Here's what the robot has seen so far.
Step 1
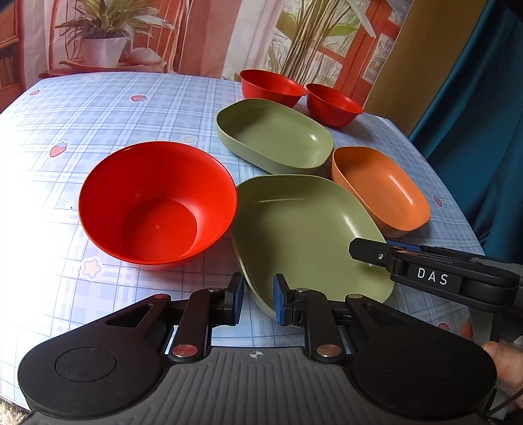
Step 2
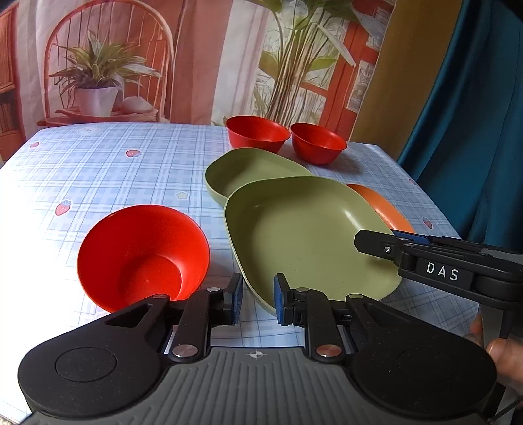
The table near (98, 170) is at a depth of 0.31 m.
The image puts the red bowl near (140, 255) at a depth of 0.21 m.
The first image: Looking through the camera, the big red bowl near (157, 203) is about 0.19 m away.
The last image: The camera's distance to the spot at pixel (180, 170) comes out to 0.34 m.
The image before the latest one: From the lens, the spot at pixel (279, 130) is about 0.32 m away.
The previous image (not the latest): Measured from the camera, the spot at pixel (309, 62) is 0.48 m away.
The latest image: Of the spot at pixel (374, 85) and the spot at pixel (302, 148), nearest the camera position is the spot at pixel (302, 148).
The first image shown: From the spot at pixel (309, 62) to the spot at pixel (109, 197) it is 0.53 m.
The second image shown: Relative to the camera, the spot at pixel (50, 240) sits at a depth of 0.20 m.
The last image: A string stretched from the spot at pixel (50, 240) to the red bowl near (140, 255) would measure 0.12 m.
